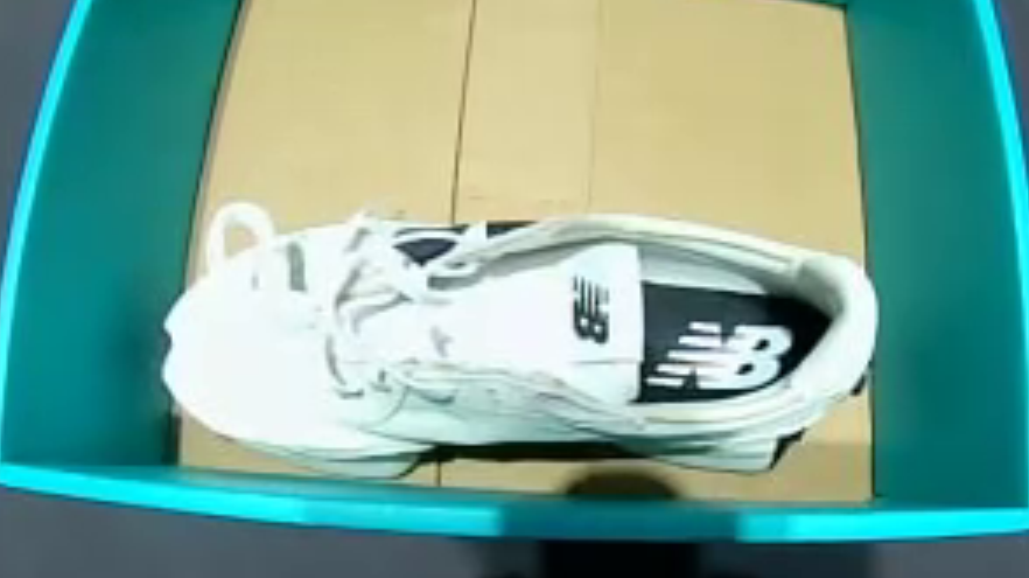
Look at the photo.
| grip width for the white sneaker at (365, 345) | 7.5 cm |
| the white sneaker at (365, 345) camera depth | 25.6 cm |
